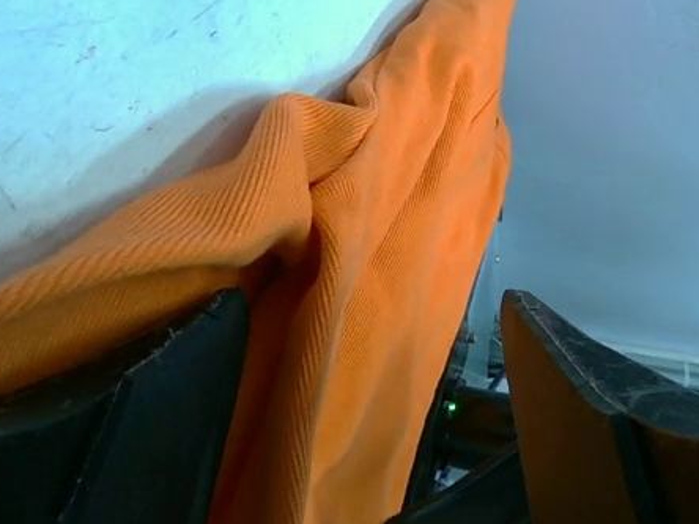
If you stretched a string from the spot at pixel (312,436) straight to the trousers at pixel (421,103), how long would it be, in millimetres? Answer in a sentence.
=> A string stretched from the spot at pixel (312,436) to the trousers at pixel (421,103) would measure 135 mm.
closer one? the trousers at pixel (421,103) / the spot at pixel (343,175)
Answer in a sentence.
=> Depth-wise, of the trousers at pixel (421,103) and the spot at pixel (343,175), the nearer is the spot at pixel (343,175).
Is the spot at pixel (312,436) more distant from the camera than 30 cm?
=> nope
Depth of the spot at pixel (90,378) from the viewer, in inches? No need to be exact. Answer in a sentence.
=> From where the picture was taken, the spot at pixel (90,378) is about 4 in away.
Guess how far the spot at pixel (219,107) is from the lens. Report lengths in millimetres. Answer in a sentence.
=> In camera coordinates, the spot at pixel (219,107) has a depth of 153 mm.
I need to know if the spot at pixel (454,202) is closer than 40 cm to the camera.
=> yep
